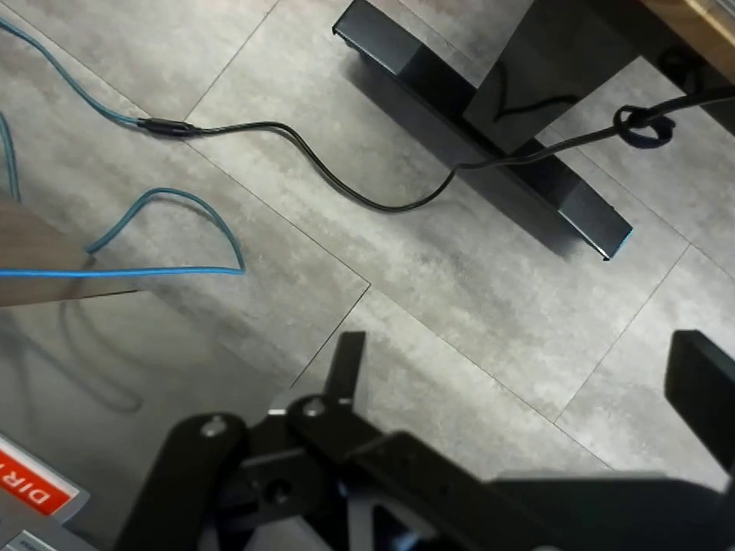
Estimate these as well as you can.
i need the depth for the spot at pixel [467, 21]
The spot at pixel [467, 21] has a depth from the camera of 107.2 cm.
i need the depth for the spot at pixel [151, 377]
The spot at pixel [151, 377] has a depth from the camera of 70.5 cm.
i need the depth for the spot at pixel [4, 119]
The spot at pixel [4, 119] has a depth from the camera of 108.7 cm.
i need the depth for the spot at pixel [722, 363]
The spot at pixel [722, 363] has a depth from the camera of 12.8 cm.
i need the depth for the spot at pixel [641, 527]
The spot at pixel [641, 527] has a depth from the camera of 8.2 cm.
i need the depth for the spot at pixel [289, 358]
The spot at pixel [289, 358] has a depth from the camera of 111.0 cm.
